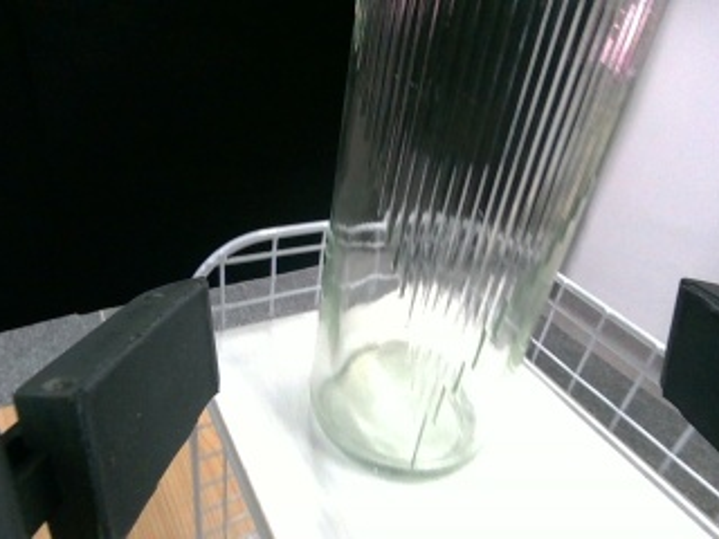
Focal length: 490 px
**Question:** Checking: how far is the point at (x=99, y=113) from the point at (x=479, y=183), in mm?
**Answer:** 1028 mm

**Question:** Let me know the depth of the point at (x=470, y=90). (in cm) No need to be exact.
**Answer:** It's roughly 12 cm from the lens.

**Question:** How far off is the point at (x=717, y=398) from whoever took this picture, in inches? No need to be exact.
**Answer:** Roughly 3 in.

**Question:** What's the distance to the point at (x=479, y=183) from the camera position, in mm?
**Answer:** That's 125 mm.

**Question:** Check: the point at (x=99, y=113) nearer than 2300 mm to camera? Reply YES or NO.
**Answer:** YES.

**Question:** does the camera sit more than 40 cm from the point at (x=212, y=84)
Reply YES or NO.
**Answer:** YES.

